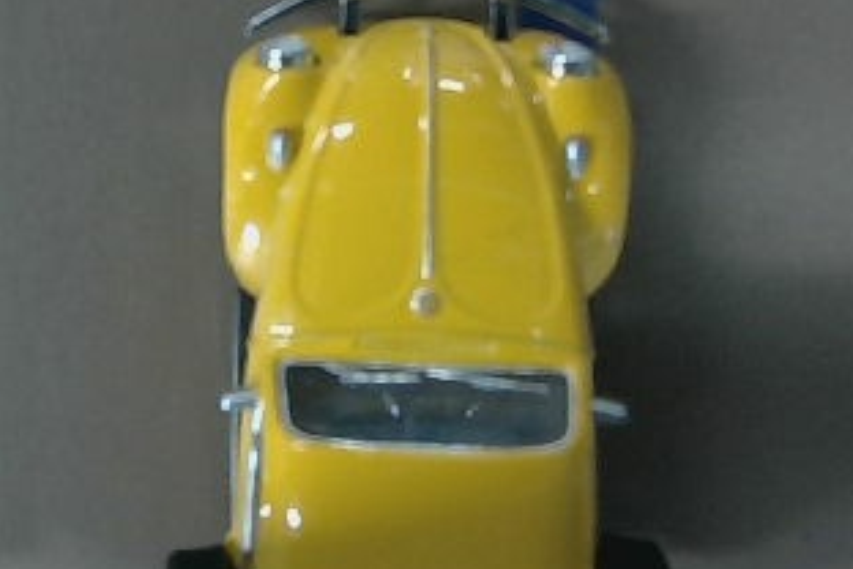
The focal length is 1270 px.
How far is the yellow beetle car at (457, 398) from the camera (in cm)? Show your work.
Physical size ~ 4.0 cm
Edge pixels: (228, 398), (594, 398)
Apparent size = 594 - 228 = 366 px
Distance from the camera = focal length * physical size / apparent size = 1270 * 4.0 / 366 = 13.9 cm
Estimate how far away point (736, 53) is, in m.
0.165
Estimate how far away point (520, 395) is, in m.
0.131
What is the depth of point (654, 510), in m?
0.171
